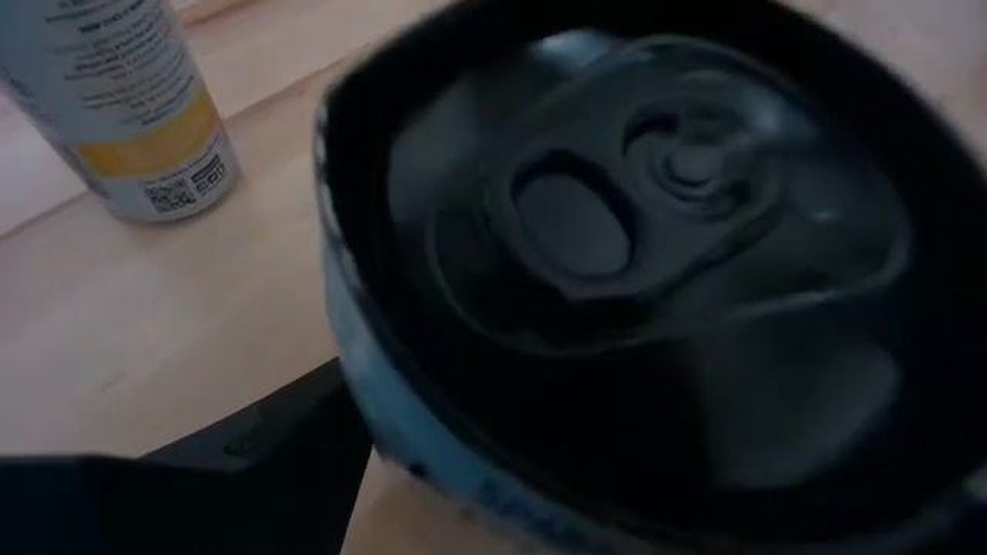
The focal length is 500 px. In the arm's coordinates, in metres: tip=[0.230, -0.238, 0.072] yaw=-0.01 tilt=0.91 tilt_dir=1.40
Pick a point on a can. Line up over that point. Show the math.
Can: pixel (101, 77)
Where the gripper would land: (478, 458)
Offset right in the image ~ -0.131 m
Offset up in the image ~ 0.094 m
Image right, in the arm's axes = (cos(yaw), sin(yaw)) = (cos(-0.01), sin(-0.01)) = (1.000, -0.010)
Image up, in the arm's axes = (-sin(yaw), cos(yaw)) = (0.010, 1.000)
Move = offset right * image right + offset up * image up = -0.131 * (1.000, -0.010) + 0.094 * (0.010, 1.000) = (-0.130, 0.095) m
Goal = tip + move = (0.230, -0.238) + (-0.130, 0.095) = (0.100, -0.143) m
Distance to move = sqrt((-0.130)**2 + 0.095**2) = 0.161 m
Already lined up (within 0.02 m)? 0.161 >= 0.02, so no
